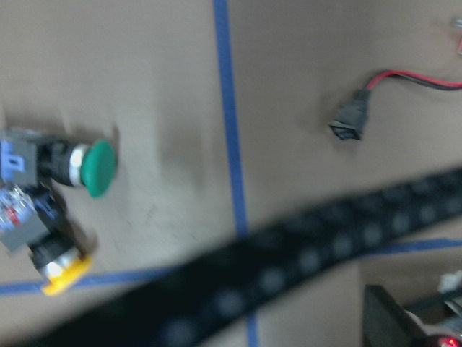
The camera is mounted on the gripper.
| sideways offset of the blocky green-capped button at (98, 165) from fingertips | 10.0 centimetres left |
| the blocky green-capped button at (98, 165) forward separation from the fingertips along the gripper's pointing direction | 6.2 centimetres |
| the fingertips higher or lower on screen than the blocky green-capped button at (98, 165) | lower |
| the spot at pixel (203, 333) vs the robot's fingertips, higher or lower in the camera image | lower |
